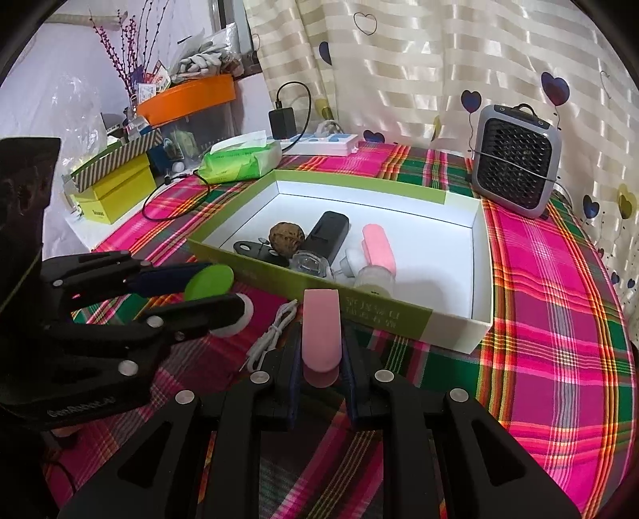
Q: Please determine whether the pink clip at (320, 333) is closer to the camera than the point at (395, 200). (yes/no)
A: Yes
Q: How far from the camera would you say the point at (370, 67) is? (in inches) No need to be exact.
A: 13 in
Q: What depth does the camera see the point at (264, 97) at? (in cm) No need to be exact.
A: 50 cm
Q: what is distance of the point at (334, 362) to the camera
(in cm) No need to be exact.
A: 10 cm
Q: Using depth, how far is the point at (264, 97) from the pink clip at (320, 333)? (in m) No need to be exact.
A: 0.63 m
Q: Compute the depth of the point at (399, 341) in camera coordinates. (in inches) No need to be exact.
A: 6 in
